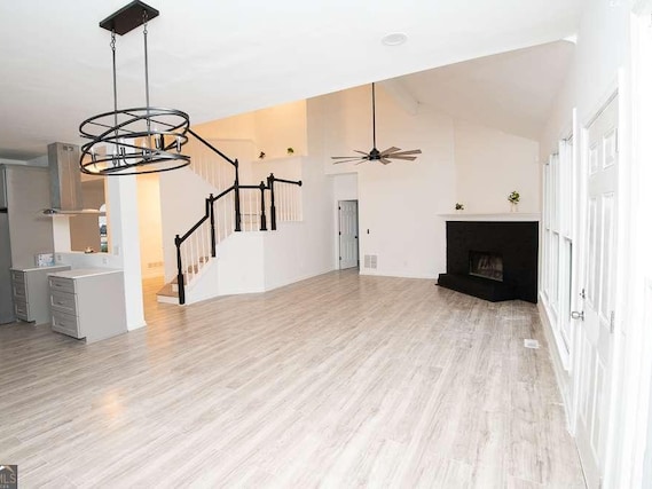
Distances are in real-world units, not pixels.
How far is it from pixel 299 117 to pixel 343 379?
7.15m

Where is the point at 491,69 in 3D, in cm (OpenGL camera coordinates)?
(171, 183, -392)

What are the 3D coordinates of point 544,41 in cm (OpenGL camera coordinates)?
(155, 144, -269)

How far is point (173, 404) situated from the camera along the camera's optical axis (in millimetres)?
2932

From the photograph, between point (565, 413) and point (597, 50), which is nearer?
point (597, 50)

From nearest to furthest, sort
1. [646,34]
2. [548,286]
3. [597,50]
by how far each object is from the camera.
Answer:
1. [646,34]
2. [597,50]
3. [548,286]

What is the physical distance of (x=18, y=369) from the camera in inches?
147

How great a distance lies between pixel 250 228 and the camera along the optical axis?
7894 millimetres

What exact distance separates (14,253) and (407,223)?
7498mm

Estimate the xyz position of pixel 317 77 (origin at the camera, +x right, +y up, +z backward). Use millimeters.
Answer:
(-73, 1459, -3220)

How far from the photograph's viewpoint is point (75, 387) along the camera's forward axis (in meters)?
3.27

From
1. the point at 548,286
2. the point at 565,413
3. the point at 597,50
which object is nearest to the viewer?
the point at 597,50

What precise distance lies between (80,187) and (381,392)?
16.5 ft

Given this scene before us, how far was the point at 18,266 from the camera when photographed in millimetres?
5606

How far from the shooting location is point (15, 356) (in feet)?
13.4

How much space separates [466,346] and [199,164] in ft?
21.9

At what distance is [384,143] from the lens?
8843mm

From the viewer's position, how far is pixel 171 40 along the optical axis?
7.79 feet

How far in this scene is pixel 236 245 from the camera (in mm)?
7333

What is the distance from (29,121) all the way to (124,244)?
1756 mm

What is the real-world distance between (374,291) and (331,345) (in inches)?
124

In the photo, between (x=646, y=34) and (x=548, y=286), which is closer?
(x=646, y=34)
